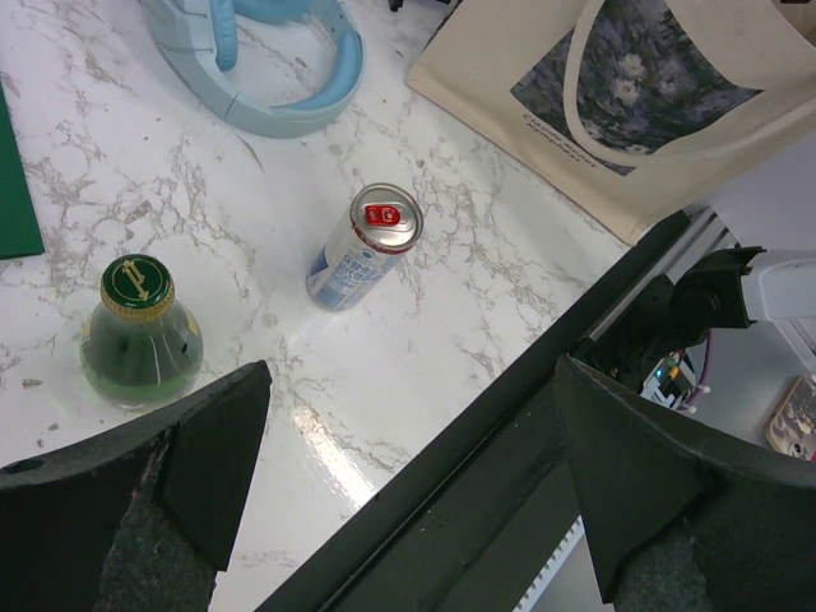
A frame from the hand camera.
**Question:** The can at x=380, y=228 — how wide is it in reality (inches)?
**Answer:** 1.9 in

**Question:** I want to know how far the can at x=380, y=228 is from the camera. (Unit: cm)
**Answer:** 33.3 cm

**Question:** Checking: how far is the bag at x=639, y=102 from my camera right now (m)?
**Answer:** 0.455 m

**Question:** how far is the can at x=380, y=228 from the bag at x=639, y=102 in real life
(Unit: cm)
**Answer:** 29.3 cm

